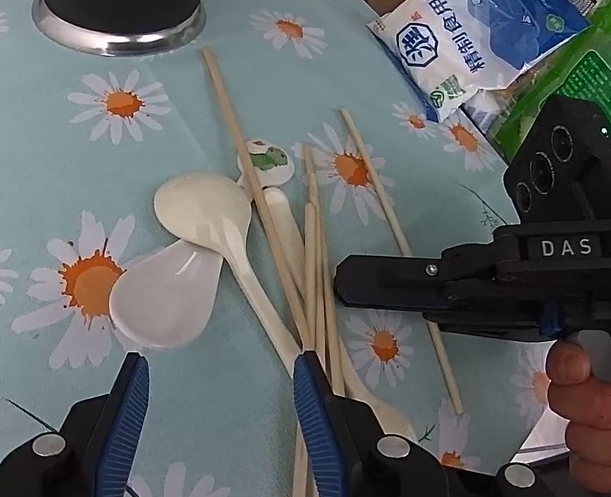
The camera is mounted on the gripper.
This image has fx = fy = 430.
larger camera distance the surface at (10,51) or the surface at (112,433): surface at (10,51)
range to the surface at (5,262) (meters): 0.147
distance between the surface at (528,297) and the surface at (270,425) (meters): 0.117
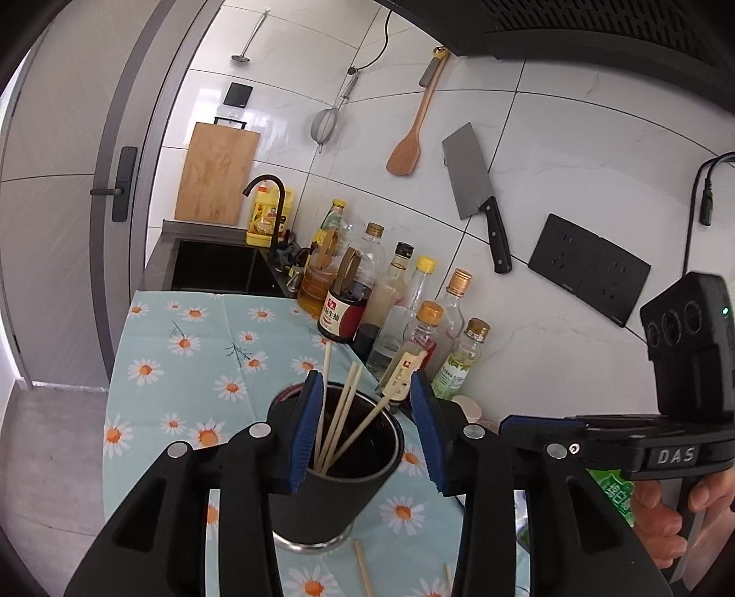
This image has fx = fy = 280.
larger camera distance the surface at (285,257) or the surface at (376,361): surface at (285,257)
range to the surface at (217,344) (meters): 0.460
distance between the surface at (216,380) and the surface at (408,236) (meters): 0.457
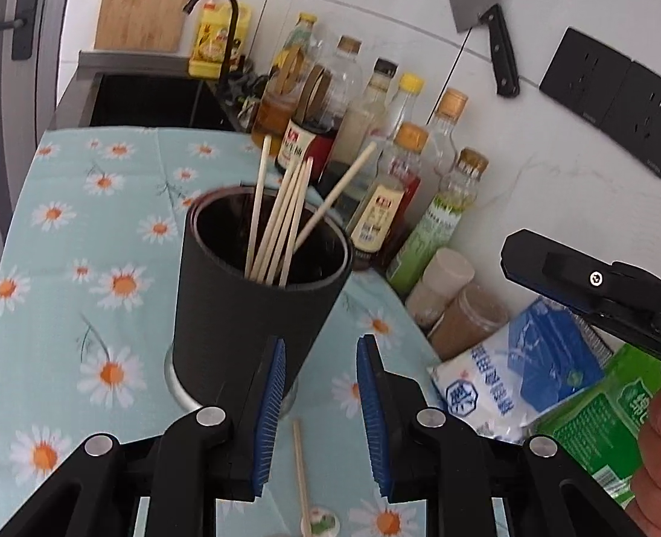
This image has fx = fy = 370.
larger camera distance the surface at (188,140) or the surface at (438,73): surface at (188,140)
range to the surface at (264,303) (meters): 0.194
distance between the surface at (297,148) and the surface at (264,303) (meters): 0.451
